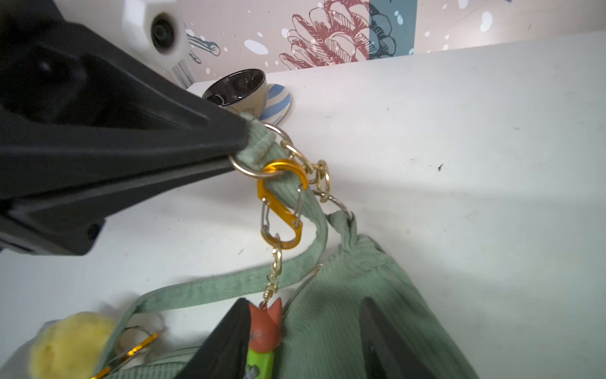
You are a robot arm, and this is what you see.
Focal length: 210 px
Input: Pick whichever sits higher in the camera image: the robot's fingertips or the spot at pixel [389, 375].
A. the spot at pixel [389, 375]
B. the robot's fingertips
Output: B.
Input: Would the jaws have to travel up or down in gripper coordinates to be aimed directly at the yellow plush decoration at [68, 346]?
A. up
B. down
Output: B.
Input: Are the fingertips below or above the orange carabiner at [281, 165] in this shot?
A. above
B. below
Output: B.
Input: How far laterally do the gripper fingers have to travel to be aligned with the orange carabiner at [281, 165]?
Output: Left: 1.1 cm.
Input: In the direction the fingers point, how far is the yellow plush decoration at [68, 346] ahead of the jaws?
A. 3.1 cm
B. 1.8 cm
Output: A.
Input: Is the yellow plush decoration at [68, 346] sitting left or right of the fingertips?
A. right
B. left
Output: B.
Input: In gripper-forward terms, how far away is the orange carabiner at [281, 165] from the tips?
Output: 2.4 cm.
